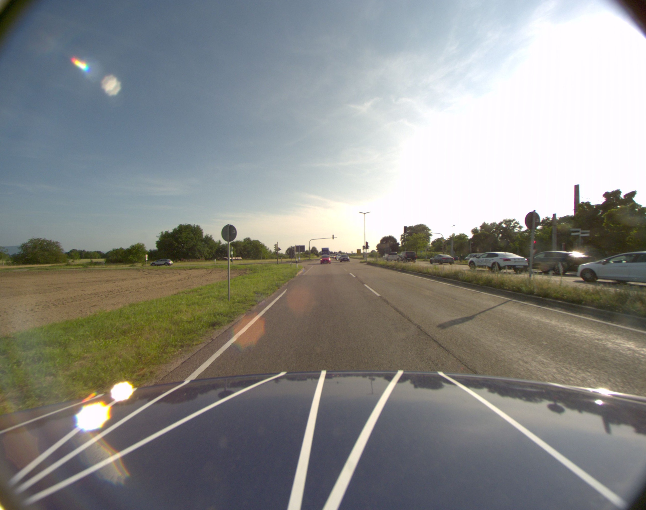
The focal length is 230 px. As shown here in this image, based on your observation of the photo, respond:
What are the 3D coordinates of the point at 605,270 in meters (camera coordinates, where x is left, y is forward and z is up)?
(-12.64, 10.22, -0.58)

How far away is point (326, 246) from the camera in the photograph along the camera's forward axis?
251 feet

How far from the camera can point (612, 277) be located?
996 centimetres

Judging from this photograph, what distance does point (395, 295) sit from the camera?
28.1 ft

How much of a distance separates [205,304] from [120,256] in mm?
93381

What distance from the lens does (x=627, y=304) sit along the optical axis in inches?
195

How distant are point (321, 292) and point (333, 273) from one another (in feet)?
26.6

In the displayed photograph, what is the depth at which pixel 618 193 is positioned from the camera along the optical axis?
23.8 meters

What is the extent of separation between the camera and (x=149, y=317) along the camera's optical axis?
6.35 meters

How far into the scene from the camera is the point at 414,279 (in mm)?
12640

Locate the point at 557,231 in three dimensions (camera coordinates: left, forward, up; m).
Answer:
(-45.59, 44.27, 4.99)

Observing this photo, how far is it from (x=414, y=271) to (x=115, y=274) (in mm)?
35022

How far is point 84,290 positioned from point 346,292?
57.8ft

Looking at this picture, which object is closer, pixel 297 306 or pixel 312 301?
pixel 297 306

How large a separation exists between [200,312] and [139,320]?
1602mm

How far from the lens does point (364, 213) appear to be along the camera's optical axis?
38056mm

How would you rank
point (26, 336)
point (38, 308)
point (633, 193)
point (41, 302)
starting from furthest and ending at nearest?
1. point (633, 193)
2. point (41, 302)
3. point (38, 308)
4. point (26, 336)

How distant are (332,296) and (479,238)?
83.5m

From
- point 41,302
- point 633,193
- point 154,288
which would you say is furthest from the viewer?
point 633,193

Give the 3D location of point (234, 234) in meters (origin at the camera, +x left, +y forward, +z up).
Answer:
(3.05, 7.68, 0.78)

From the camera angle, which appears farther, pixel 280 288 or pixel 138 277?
pixel 138 277

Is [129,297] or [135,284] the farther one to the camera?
[135,284]

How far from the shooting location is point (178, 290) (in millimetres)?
14248
